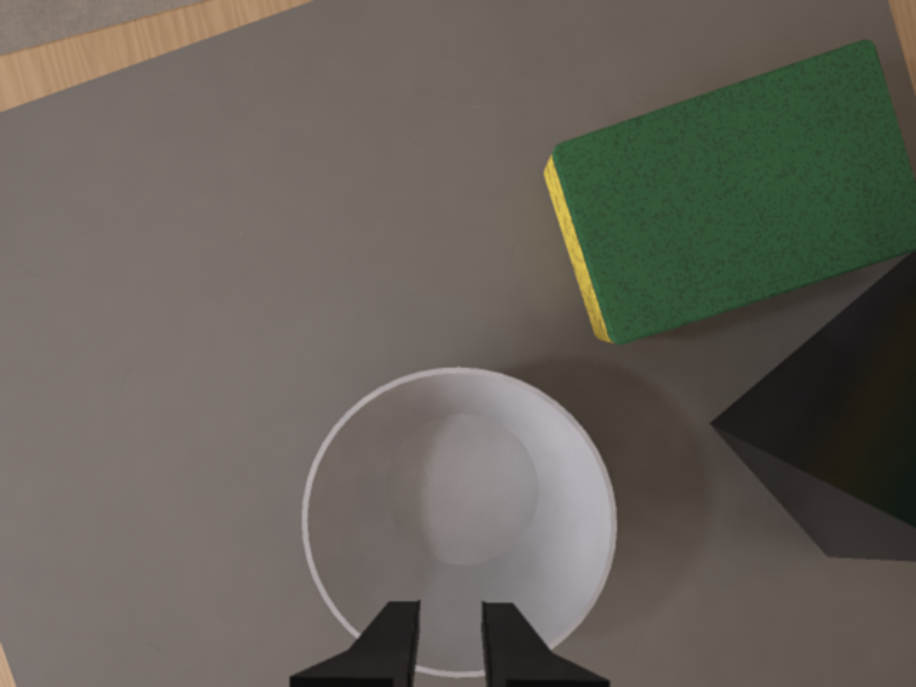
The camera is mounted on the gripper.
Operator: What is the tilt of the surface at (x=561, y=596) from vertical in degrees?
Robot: 23
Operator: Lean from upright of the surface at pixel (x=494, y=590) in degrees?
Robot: 33
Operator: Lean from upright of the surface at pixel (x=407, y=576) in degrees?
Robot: 34
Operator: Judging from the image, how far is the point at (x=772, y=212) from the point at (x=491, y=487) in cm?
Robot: 14.0
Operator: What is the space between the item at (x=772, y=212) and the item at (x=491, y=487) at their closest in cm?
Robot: 2.9
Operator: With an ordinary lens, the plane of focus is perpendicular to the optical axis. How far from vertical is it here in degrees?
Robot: 86
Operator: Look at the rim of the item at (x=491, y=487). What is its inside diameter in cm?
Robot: 10.0
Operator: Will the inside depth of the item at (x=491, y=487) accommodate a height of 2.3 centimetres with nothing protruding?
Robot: yes
